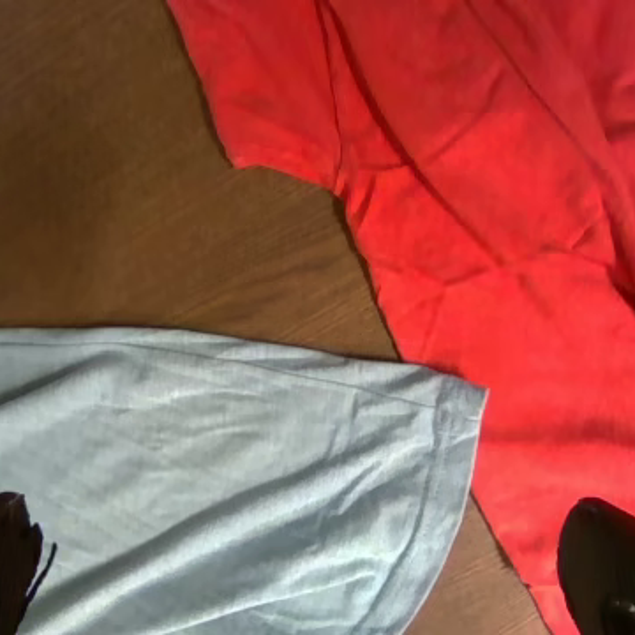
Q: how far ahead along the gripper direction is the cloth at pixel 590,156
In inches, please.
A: Around 8.7 in
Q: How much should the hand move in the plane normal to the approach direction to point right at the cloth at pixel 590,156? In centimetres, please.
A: Right by 14.5 cm; up by 2.6 cm
